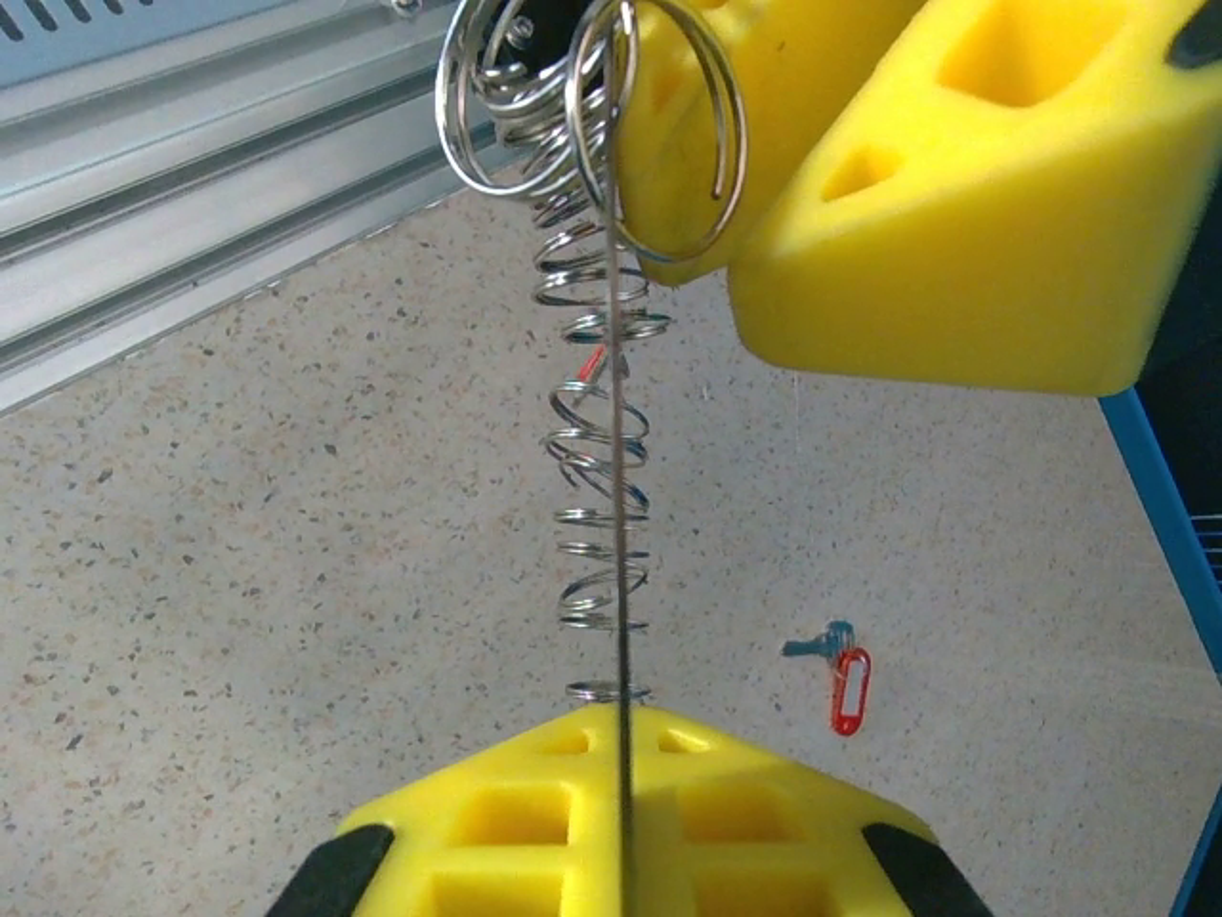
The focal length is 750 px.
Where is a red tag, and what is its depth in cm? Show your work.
Pixel: (850, 679)
Edges: (843, 733), (856, 649)
Size in the image = √((856 − 843)² + (733 − 649)²) = 85 px
True size ≈ 4.7 cm
Distance = focal length × true size ÷ size in the image = 750 × 4.7 ÷ 85 = 41.5 cm
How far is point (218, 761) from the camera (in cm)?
25.6
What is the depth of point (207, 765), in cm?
25.5
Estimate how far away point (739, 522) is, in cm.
38.5
